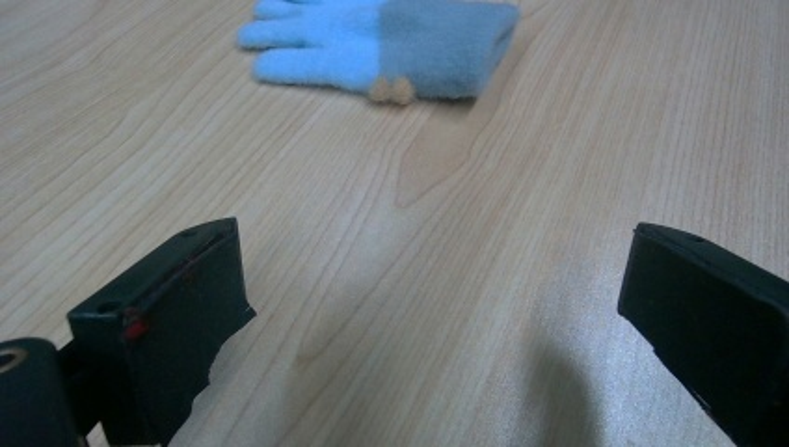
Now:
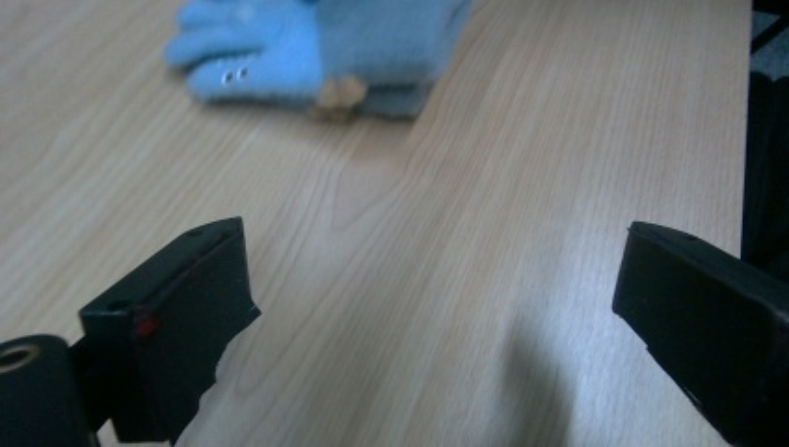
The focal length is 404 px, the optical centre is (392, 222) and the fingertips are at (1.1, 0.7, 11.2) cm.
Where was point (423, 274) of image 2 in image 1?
[490, 253]
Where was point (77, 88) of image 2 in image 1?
[148, 71]
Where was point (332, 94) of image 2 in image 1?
[385, 91]
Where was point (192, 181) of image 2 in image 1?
[256, 156]
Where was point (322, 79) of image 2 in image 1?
[378, 78]
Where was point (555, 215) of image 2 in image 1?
[626, 201]
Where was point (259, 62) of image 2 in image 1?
[321, 56]
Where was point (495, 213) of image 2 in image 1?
[563, 197]
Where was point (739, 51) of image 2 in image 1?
out of view
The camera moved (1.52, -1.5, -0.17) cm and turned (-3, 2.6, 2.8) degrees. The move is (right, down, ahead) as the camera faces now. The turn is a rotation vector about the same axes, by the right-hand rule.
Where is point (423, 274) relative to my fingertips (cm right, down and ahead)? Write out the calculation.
In image 1: (490, 253)
Lens distortion: small
Corrected for the turn = (490, 253) rotated by (3, -2.6, -2.8) degrees = (471, 227)
Shift in x = 471 − 423 = 48 px
Pixels from centre = 471 − 392 = 79 px
Depth = (focal length × move right − pixels from centre × move ahead) ÷ shift = (404 × 1.52 − 79 × (-0.17)) ÷ 48 = (614.08 − (-13.43)) ÷ 48 = 627.51 ÷ 48 = 13.1 cm
Right of the camera = (x − centre x) × depth ÷ focal length = (423 − 392) × 13.1 ÷ 404 = 1.0 cm
Down from the camera = (y − centre y) × depth ÷ focal length = (274 − 222) × 13.1 ÷ 404 = 1.7 cm
Offset = (right, down, depth) − fingertips = (1.0, 1.7, 13.1) − (1.1, 0.7, 11.2) = (-0.1, 1.0, 1.9) cm
Would the fingertips close on that exact spot? maybe
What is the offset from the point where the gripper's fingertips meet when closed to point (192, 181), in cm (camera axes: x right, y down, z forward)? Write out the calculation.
In image 1: (256, 156)
Lens distortion: small
Corrected for the turn = (256, 156) rotated by (3, -2.6, -2.8) degrees = (230, 140)
Shift in y = 140 − 181 = -41 px
Pixels from centre = 140 − 222 = -82 px
Depth = (focal length × move down − pixels from centre × move ahead) ÷ shift = (404 × (-1.5) − (-82) × (-0.17)) ÷ (-41) = (-606 − 13.94) ÷ (-41) = -619.94 ÷ (-41) = 15.1 cm
Right of the camera = (x − centre x) × depth ÷ focal length = (192 − 392) × 15.1 ÷ 404 = -7.5 cm
Down from the camera = (y − centre y) × depth ÷ focal length = (181 − 222) × 15.1 ÷ 404 = -1.5 cm
Offset = (right, down, depth) − fingertips = (-7.5, -1.5, 15.1) − (1.1, 0.7, 11.2) = (-8.6, -2.2, 3.9) cm
Would the fingertips close on that exact spot? no
